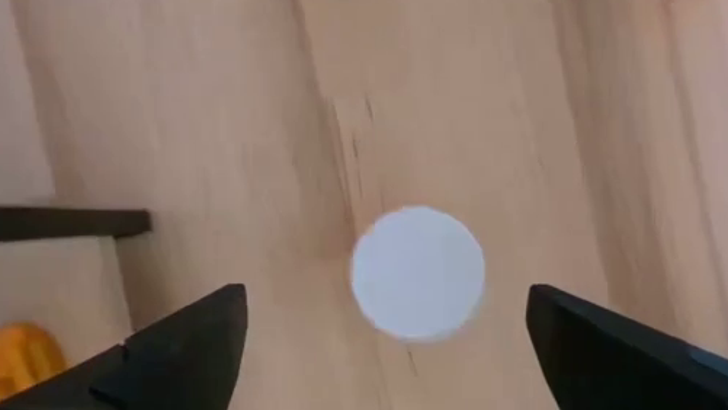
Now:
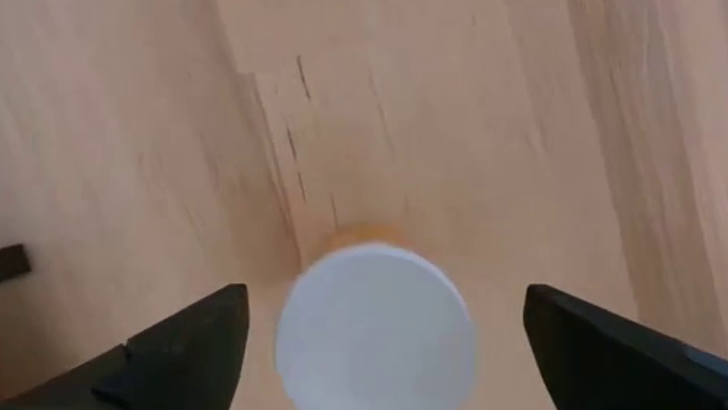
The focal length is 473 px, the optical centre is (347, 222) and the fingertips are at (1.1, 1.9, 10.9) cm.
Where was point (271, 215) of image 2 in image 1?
[336, 207]
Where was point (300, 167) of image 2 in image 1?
[360, 169]
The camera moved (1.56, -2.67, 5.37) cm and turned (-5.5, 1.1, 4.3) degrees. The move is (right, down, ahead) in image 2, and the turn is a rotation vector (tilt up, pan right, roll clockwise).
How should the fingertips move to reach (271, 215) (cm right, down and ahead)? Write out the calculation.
In image 1: (336, 207)
Lens distortion: small
Without the rotation = (336, 207) rotated by (5.5, -1.1, -4.3) degrees = (324, 163)
Shift in x = 324 - 271 = 53 px
Pixels from centre = 324 - 347 = -23 px
Depth = (focal length * move right - pixels from centre * move ahead) / shift = (473 * 1.56 - (-23) * 5.37) / 53 = (737.88 - (-123.51)) / 53 = 861.39 / 53 = 16.3 cm
Right of the camera = (x - centre x) * depth / focal length = (271 - 347) * 16.3 / 473 = -2.6 cm
Down from the camera = (y - centre y) * depth / focal length = (215 - 222) * 16.3 / 473 = -0.2 cm
From the fingertips = (right, down, depth) - fingertips = (-2.6, -0.2, 16.3) - (1.1, 1.9, 10.9) = (-3.7, -2.1, 5.4) cm
Between the fingers? no
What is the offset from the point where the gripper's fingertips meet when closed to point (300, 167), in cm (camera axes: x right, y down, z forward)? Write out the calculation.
In image 1: (360, 169)
Lens distortion: small
Without the rotation = (360, 169) rotated by (5.5, -1.1, -4.3) degrees = (345, 122)
Shift in x = 345 - 300 = 45 px
Pixels from centre = 345 - 347 = -2 px
Depth = (focal length * move right - pixels from centre * move ahead) / shift = (473 * 1.56 - (-2) * 5.37) / 45 = (737.88 - (-10.74)) / 45 = 748.62 / 45 = 16.6 cm
Right of the camera = (x - centre x) * depth / focal length = (300 - 347) * 16.6 / 473 = -1.6 cm
Down from the camera = (y - centre y) * depth / focal length = (167 - 222) * 16.6 / 473 = -1.9 cm
From the fingertips = (right, down, depth) - fingertips = (-1.6, -1.9, 16.6) - (1.1, 1.9, 10.9) = (-2.7, -3.8, 5.7) cm
Between the fingers? no
